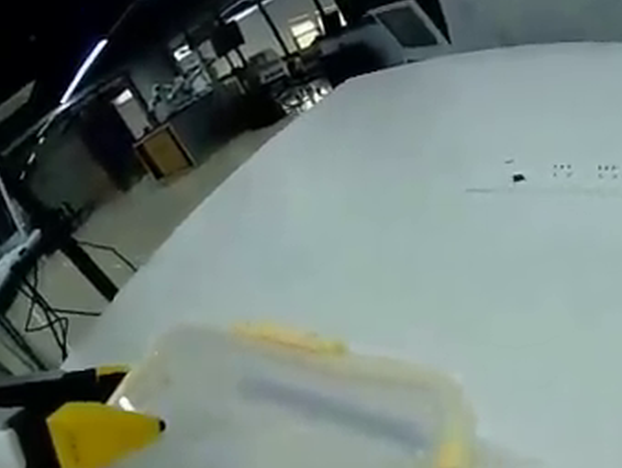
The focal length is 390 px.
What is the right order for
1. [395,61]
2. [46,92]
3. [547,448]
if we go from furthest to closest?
1. [46,92]
2. [395,61]
3. [547,448]

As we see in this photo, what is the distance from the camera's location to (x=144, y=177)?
203.24 inches

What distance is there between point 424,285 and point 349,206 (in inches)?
6.19

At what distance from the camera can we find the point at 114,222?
4191mm

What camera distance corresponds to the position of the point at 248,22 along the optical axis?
4749mm

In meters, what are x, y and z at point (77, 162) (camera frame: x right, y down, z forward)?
(-3.273, -1.163, 4.730)

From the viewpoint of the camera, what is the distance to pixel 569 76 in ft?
1.523

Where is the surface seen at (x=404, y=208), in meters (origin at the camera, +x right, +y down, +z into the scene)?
(0.084, -0.025, 0.343)

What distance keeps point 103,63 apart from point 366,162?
572.0 centimetres

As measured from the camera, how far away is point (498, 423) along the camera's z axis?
5.93 inches

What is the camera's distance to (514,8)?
0.685 metres

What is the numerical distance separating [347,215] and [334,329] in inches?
5.84

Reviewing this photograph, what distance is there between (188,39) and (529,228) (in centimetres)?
572.3

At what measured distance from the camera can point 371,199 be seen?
0.383 metres

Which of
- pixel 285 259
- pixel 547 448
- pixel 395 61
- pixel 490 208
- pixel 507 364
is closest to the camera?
pixel 547 448

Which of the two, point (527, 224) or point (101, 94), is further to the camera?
point (101, 94)

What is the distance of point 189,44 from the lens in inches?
191.68

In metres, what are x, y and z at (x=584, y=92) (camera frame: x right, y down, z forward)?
(0.355, -0.210, 0.398)

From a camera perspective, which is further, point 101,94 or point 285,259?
point 101,94

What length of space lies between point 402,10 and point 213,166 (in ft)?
9.013

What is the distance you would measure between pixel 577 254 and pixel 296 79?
4.849m

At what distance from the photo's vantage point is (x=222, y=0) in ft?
15.056

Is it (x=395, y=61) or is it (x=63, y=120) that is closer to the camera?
(x=395, y=61)
